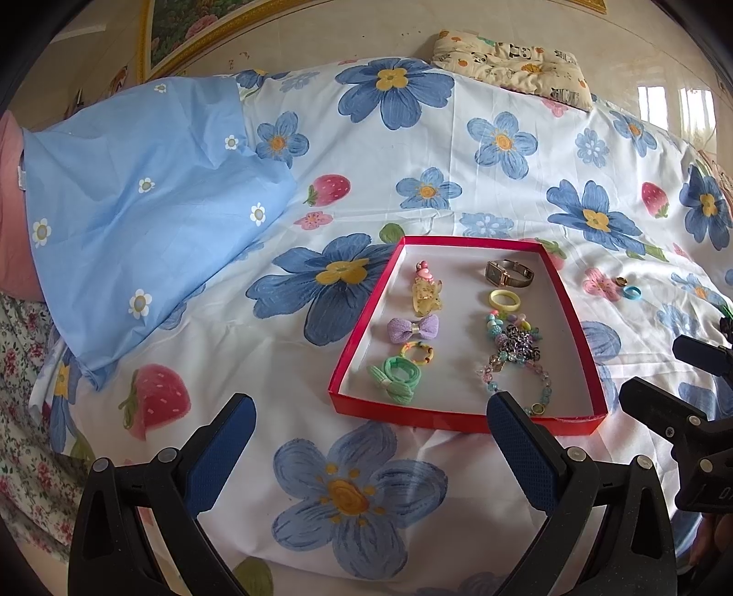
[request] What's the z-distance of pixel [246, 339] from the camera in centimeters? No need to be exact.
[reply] 32 cm.
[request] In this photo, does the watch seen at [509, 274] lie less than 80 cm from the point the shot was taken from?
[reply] Yes.
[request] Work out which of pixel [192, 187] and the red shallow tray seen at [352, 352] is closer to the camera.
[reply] The red shallow tray seen at [352, 352].
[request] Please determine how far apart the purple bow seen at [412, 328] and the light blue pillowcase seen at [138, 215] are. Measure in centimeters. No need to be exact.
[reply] 56 cm.
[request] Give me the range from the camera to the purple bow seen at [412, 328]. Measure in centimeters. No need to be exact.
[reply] 26 cm.
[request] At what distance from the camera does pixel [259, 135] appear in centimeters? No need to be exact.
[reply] 63 cm.
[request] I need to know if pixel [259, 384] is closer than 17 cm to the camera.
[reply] No.
